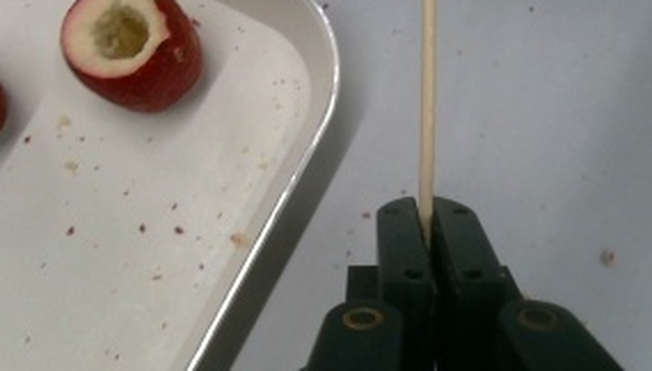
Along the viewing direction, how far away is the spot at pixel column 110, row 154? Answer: That's 0.139 m.
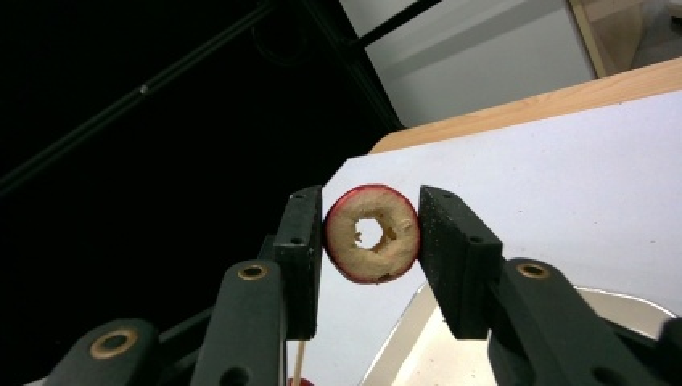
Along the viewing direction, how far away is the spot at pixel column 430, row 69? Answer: That's 1.577 m.
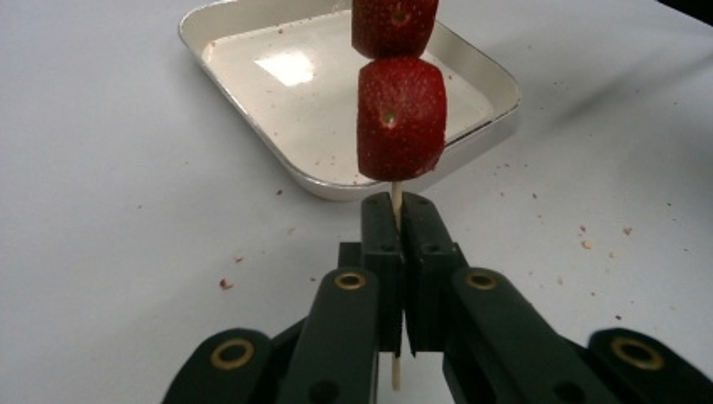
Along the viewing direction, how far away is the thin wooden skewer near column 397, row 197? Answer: That's 0.094 m.
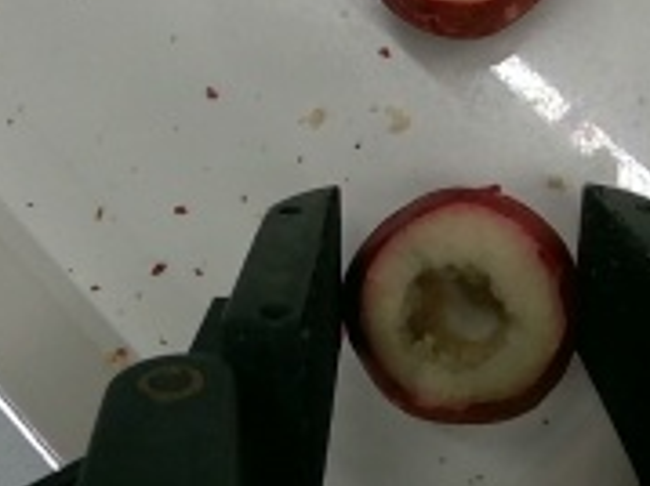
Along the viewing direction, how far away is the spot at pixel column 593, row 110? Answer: That's 0.111 m.
